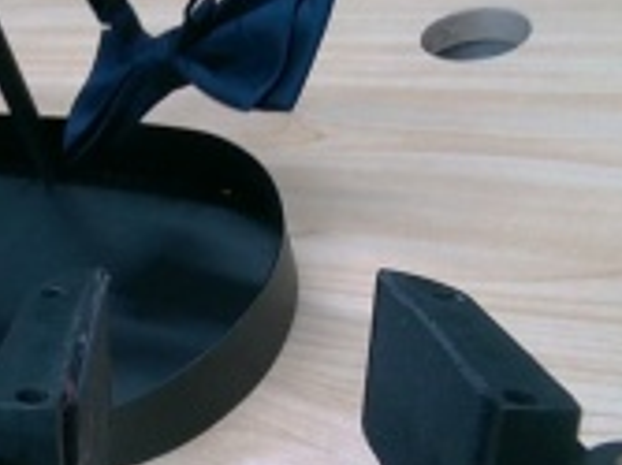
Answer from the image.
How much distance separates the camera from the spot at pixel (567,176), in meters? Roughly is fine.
~0.32m.
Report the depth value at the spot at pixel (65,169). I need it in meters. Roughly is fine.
~0.37m.
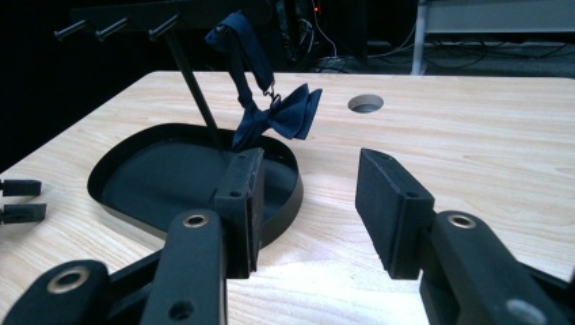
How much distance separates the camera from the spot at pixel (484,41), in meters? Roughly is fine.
~1.71m.
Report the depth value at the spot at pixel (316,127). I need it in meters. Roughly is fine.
~0.40m.
